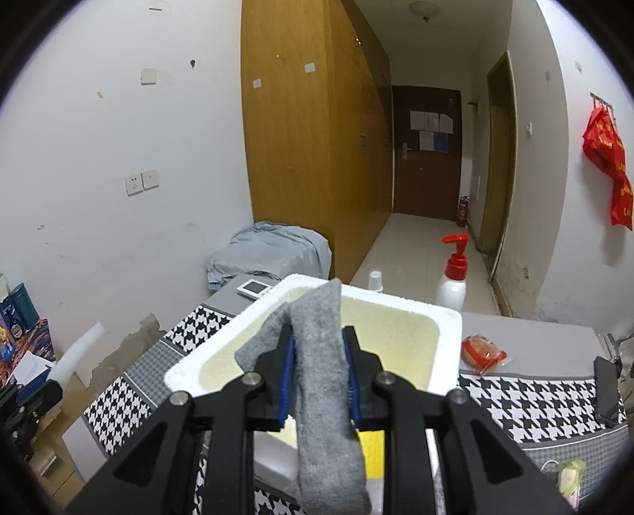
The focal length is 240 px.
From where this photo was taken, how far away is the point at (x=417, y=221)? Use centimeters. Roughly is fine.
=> 331 centimeters
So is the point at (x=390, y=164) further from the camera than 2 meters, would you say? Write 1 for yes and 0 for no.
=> 1
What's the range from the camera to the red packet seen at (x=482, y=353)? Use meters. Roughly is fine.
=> 0.29 meters
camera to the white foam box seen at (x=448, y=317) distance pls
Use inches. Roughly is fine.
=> 7 inches
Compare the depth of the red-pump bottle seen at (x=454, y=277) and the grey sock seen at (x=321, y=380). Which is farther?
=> The red-pump bottle
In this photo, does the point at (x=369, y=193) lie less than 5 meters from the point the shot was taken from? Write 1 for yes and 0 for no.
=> 1
